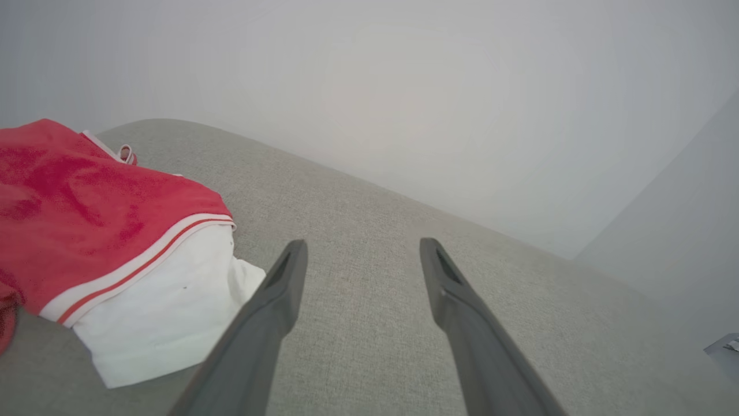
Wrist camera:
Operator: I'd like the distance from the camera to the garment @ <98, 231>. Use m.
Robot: It's about 0.201 metres away.
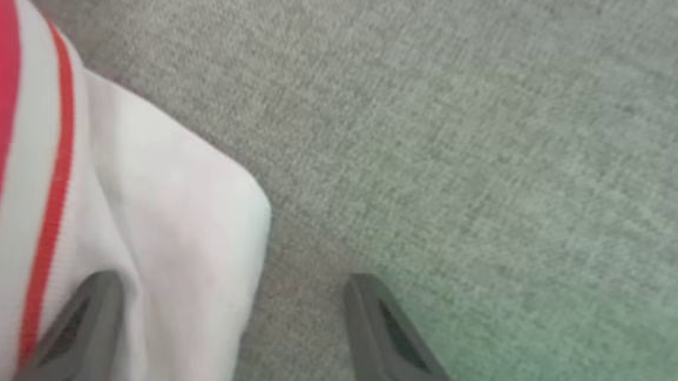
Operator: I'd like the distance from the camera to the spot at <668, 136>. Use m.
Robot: It's about 0.113 metres away.
